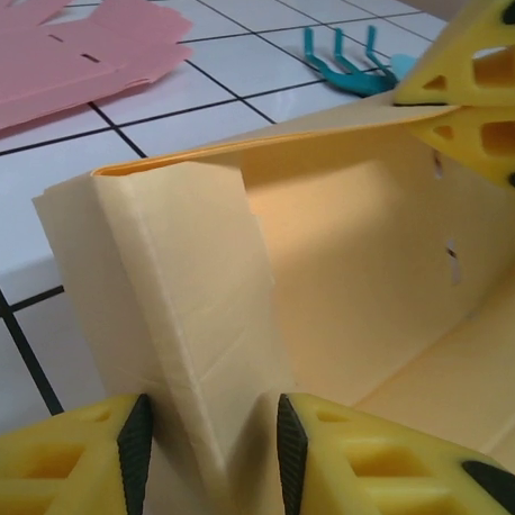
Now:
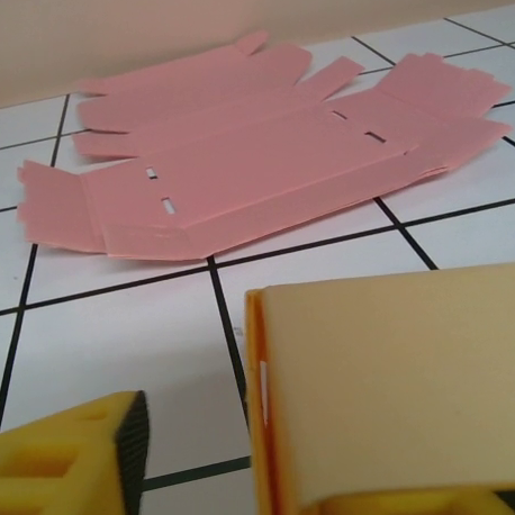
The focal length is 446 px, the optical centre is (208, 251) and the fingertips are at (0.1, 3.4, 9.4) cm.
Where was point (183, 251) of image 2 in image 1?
out of view
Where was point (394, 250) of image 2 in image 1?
[113, 145]
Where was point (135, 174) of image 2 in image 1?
out of view
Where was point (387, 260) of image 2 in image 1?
[108, 153]
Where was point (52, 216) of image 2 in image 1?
out of view
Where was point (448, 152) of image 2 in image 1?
[149, 68]
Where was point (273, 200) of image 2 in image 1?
out of view
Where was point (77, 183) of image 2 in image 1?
out of view
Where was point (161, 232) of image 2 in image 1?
out of view
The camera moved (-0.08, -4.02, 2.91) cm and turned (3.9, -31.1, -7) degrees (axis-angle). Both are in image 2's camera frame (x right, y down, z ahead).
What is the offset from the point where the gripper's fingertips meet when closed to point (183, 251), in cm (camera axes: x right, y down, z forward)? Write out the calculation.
Match in image 1: out of view, so can't triangulate
Depth ≈ 22.9 cm
Right of the camera = (x - centre x) * depth / focal length = (183 - 208) * 22.9 / 446 = -1.3 cm
Down from the camera = (y - centre y) * depth / focal length = (251 - 251) * 22.9 / 446 = 0.0 cm
From the fingertips = (right, down, depth) - fingertips = (-1.3, 0.0, 22.9) - (0.1, 3.4, 9.4) = (-1.4, -3.4, 13.5) cm
Is that point where the fingertips would close? no
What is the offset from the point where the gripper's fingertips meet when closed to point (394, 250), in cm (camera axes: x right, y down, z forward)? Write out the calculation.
Match in image 1: (113, 145)
Lens distortion: small
Corrected for the turn = (113, 145) rotated by (-3.9, 31.1, 7) degrees = (374, 178)
Shift in y = 178 - 250 = -72 px
Pixels from centre = 178 - 251 = -73 px
Depth = (focal length * move down - pixels from centre * move ahead) / shift = (446 * (-4.02) - (-73) * 2.91) / (-72) = (-1792.92 - (-212.43)) / (-72) = -1580.49 / (-72) = 22.0 cm
Right of the camera = (x - centre x) * depth / focal length = (394 - 208) * 22.0 / 446 = 9.2 cm
Down from the camera = (y - centre y) * depth / focal length = (250 - 251) * 22.0 / 446 = 0.0 cm
From the fingertips = (right, down, depth) - fingertips = (9.2, 0.0, 22.0) - (0.1, 3.4, 9.4) = (9.1, -3.4, 12.6) cm
Is that point where the fingertips would close? no
